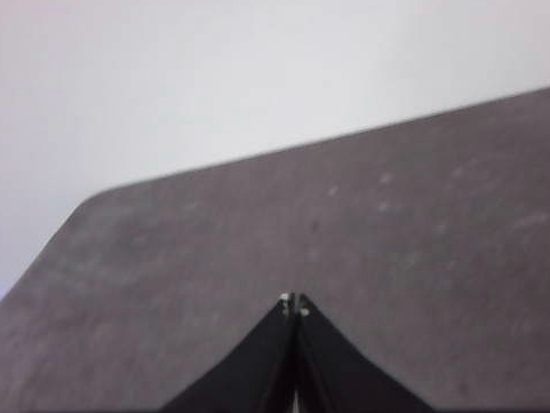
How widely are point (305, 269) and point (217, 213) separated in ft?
0.661

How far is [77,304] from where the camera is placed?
52.9 centimetres

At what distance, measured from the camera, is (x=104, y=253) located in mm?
623

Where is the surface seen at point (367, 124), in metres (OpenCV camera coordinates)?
(0.145, -0.129, 0.807)

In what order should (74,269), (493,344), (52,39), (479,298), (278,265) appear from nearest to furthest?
(493,344)
(479,298)
(278,265)
(74,269)
(52,39)

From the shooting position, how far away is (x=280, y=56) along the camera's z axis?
0.762 m

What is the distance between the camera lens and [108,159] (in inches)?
31.84

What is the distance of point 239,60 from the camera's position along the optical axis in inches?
29.98

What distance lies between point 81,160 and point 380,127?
1.514ft

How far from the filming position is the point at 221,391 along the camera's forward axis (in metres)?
0.085

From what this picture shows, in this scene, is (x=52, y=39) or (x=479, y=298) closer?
(x=479, y=298)

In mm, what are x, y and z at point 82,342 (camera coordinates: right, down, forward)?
(-169, 120, 466)

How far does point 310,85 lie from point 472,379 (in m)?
0.548

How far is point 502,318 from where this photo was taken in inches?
14.15

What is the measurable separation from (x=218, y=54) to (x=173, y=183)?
20.4cm

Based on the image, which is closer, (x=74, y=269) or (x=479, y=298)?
(x=479, y=298)

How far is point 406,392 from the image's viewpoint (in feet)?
0.273

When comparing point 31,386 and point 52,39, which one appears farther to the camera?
point 52,39

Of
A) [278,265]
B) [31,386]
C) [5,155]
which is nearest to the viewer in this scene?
[31,386]

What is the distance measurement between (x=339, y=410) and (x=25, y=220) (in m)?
0.859

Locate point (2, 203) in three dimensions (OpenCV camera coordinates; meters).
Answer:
(-0.422, -0.005, 0.827)

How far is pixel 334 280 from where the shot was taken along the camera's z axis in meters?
0.451

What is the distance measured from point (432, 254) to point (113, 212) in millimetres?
470
